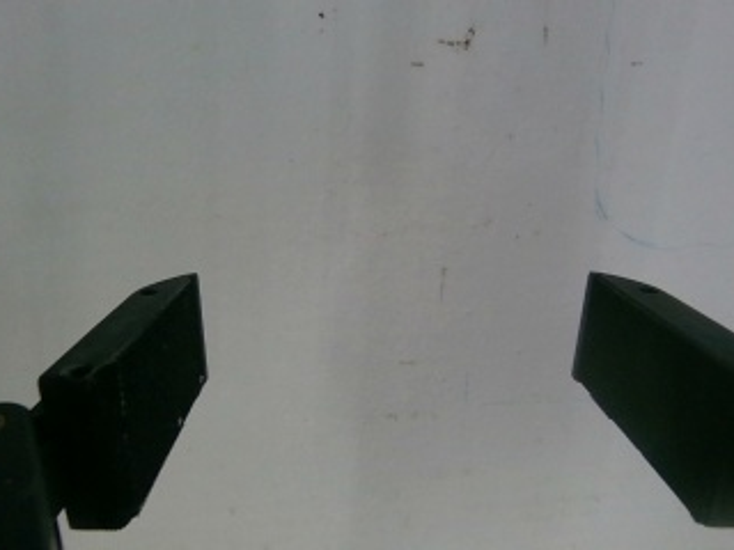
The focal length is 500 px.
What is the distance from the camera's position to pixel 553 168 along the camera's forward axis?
0.210 m

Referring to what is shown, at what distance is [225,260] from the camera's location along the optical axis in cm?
20.8

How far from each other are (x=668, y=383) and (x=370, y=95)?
154 millimetres

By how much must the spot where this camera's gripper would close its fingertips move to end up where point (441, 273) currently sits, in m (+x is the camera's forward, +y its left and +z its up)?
(0.104, -0.028, 0.007)

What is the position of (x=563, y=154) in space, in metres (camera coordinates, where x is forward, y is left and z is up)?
(0.209, -0.081, 0.050)

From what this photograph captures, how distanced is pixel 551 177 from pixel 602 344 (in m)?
0.131

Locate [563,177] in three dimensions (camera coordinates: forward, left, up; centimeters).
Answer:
(21.1, -8.1, 4.1)

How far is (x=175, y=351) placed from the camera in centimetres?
8.5

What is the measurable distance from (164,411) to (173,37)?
0.161 m

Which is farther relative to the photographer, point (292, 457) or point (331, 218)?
point (292, 457)

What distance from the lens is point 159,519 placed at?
234 mm

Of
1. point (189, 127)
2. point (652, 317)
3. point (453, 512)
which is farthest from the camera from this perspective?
point (453, 512)

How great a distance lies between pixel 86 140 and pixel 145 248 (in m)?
0.048

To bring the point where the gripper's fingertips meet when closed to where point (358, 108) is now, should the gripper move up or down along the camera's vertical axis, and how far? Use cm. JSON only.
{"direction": "up", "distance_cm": 7.3}

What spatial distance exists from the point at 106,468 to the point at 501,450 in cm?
20.7

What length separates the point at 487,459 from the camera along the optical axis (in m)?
0.239

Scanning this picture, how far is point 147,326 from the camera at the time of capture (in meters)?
0.075

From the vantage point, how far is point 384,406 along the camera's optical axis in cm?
22.9

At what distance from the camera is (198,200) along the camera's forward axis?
0.202 meters

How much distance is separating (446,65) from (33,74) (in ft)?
0.526

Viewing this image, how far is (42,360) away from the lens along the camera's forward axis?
21.2 cm

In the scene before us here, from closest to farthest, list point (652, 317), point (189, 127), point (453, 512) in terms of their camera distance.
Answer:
point (652, 317), point (189, 127), point (453, 512)

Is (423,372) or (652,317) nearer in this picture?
(652,317)

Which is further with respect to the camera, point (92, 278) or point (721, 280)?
point (721, 280)

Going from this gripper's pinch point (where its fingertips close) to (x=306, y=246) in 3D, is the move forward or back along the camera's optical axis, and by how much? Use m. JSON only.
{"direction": "forward", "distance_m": 0.096}

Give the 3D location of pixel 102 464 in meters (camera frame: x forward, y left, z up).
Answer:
(0.066, 0.036, -0.026)

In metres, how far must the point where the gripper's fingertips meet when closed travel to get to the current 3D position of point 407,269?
0.103
